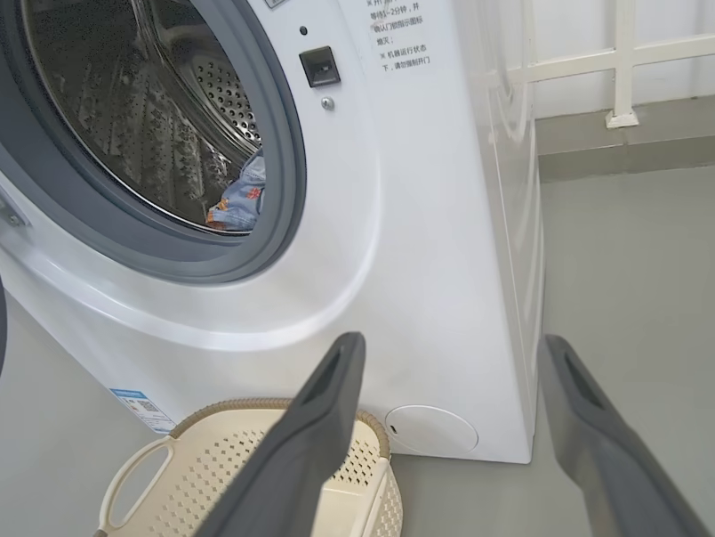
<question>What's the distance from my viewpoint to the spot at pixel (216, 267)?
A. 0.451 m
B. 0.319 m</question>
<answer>A.</answer>
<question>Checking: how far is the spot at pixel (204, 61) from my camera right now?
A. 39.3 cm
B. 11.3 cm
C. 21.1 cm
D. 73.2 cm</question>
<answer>D.</answer>
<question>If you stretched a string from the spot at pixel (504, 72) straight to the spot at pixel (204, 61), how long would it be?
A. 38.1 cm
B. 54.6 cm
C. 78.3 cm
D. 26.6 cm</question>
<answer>B.</answer>
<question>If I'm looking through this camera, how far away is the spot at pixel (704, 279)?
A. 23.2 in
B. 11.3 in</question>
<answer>A.</answer>
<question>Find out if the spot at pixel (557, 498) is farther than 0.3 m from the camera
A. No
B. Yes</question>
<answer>B.</answer>
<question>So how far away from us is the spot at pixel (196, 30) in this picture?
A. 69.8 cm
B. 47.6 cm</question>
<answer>A.</answer>
